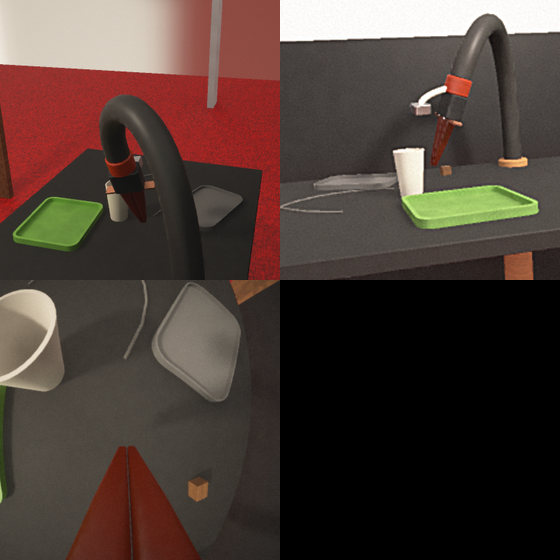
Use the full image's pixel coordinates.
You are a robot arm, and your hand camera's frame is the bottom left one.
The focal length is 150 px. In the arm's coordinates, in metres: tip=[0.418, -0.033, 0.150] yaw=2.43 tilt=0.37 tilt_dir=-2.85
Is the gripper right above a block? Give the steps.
Block: at (197, 488)
Where the gripper would land: (116, 442)
Error right in the image ≈ 0.112 m
Error up in the image ≈ -0.074 m
Image right, in the arm's axes = (cos(yaw), sin(yaw)) = (cos(2.43), sin(2.43)) = (-0.757, 0.653)
Image up, in the arm's axes = (-sin(yaw), cos(yaw)) = (-0.653, -0.757)
Move = error right × image right + error up × image up = 0.112 × (-0.757, 0.653) + (-0.074) × (-0.653, -0.757) = (-0.036, 0.129) m
Target = tip + move = (0.418, -0.033) + (-0.036, 0.129) = (0.382, 0.096) m
Distance to move = √((-0.036)² + 0.129²) = 0.134 m
Lined up (within 0.02 m)? 0.134 ≥ 0.02, so no
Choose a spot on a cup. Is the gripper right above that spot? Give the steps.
Cup: at (17, 342)
Where the gripper would land: (116, 442)
Error right in the image ≈ -0.106 m
Error up in the image ≈ 0.106 m
Image right, in the arm's axes = (cos(yaw), sin(yaw)) = (cos(2.43), sin(2.43)) = (-0.757, 0.653)
Image up, in the arm's axes = (-sin(yaw), cos(yaw)) = (-0.653, -0.757)
Move = error right × image right + error up × image up = -0.106 × (-0.757, 0.653) + 0.106 × (-0.653, -0.757) = (0.011, -0.149) m
Target = tip + move = (0.418, -0.033) + (0.011, -0.149) = (0.429, -0.182) m
Distance to move = √(0.011² + (-0.149)²) = 0.149 m
Lined up (within 0.02 m)? 0.149 ≥ 0.02, so no
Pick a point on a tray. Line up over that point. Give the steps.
Tray: at (199, 342)
Where the gripper would land: (116, 442)
Error right in the image ≈ 0.135 m
Error up in the image ≈ 0.150 m
Image right, in the arm's axes = (cos(yaw), sin(yaw)) = (cos(2.43), sin(2.43)) = (-0.757, 0.653)
Image up, in the arm's axes = (-sin(yaw), cos(yaw)) = (-0.653, -0.757)
Move = error right × image right + error up × image up = 0.135 × (-0.757, 0.653) + 0.150 × (-0.653, -0.757) = (-0.200, -0.025) m
Target = tip + move = (0.418, -0.033) + (-0.200, -0.025) = (0.218, -0.058) m
Distance to move = √((-0.200)² + (-0.025)²) = 0.202 m
Lined up already (within 0.02 m)? 0.202 ≥ 0.02, so no
